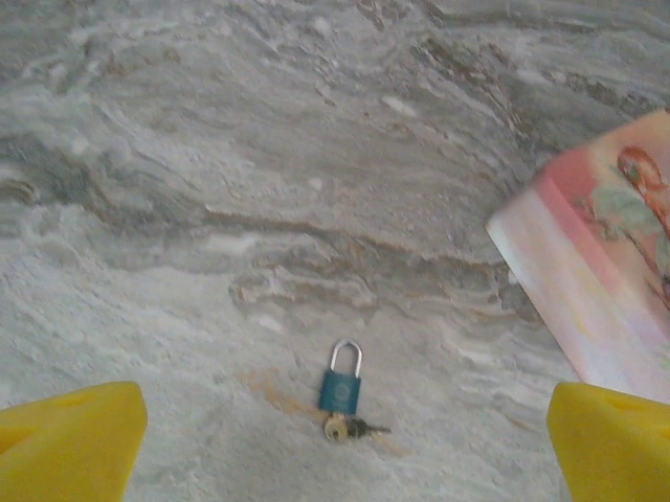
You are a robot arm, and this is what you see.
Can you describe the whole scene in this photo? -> A small teal padlock with keys at its base lies on a grey, marbled stone-like surface. To the right is part of a pinkish, box-like object with a colourful picture on it. Two yellow gripper fingers show at the lower left and lower right edges.
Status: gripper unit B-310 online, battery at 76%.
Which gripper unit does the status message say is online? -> Unit B-310
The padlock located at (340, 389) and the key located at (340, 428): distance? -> About 2.5 cm apart.
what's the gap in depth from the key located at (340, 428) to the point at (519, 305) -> 5.5 cm.
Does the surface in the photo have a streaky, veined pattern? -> Yes, it has a streaky, veined pattern.
